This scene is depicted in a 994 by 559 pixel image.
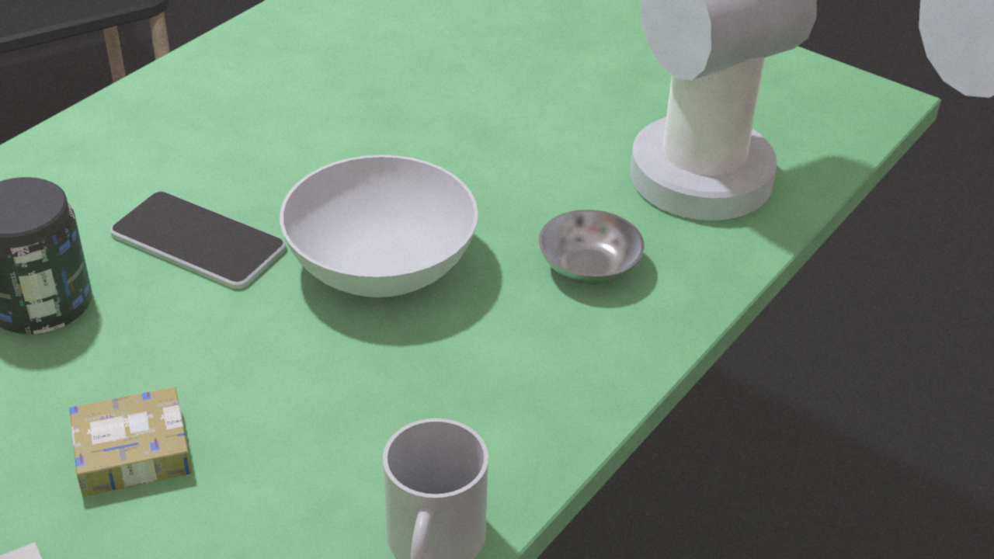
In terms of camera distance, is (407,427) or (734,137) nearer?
(407,427)

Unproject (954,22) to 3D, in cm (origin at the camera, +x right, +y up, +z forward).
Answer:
(35.2, 19.8, 104.4)

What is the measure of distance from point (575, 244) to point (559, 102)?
249 mm

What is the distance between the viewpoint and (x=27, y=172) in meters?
1.341

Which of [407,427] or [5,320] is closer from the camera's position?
[407,427]

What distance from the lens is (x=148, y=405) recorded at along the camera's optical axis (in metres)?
1.071

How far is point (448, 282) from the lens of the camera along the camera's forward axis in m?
1.233

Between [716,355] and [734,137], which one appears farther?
[734,137]

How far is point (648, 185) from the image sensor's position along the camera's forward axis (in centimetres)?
131.7

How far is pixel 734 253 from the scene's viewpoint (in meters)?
1.275

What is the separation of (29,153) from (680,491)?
1.219 meters

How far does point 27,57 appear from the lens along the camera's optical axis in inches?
122.94

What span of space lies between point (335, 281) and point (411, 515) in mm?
278

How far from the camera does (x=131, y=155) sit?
4.487ft

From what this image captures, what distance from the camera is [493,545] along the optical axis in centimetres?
100.8

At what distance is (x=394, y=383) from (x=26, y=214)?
33.2cm

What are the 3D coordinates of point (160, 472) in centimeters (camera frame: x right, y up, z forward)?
(-25.8, -14.8, 104.0)

